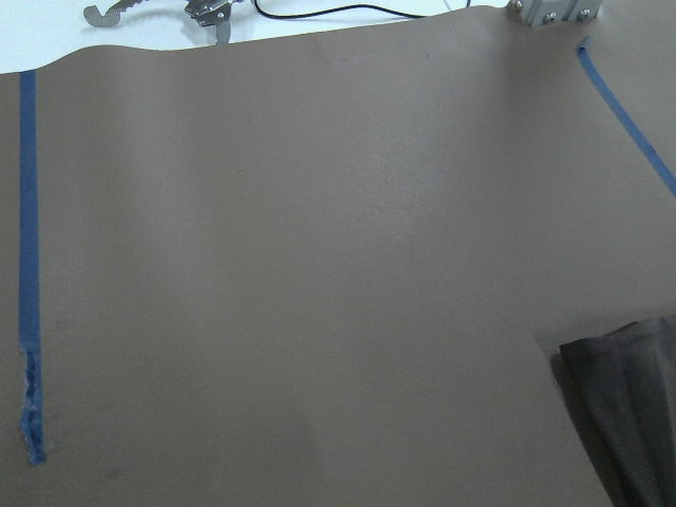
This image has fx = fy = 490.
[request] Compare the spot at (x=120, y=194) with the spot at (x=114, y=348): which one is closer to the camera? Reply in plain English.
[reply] The spot at (x=114, y=348) is closer.
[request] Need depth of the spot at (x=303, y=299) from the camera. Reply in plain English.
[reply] The spot at (x=303, y=299) sits about 26.8 centimeters away.
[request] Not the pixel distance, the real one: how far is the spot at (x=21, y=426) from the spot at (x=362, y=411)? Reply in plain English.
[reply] Estimated: 16.0 centimeters.
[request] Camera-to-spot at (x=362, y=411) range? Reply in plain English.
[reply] Around 24.2 centimeters.
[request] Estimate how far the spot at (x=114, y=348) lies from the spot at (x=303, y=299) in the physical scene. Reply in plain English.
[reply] Straight line: 9.9 centimeters.
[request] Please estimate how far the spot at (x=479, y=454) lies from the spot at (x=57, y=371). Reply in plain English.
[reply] About 20.9 centimeters apart.
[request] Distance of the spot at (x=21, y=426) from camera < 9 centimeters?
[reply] no
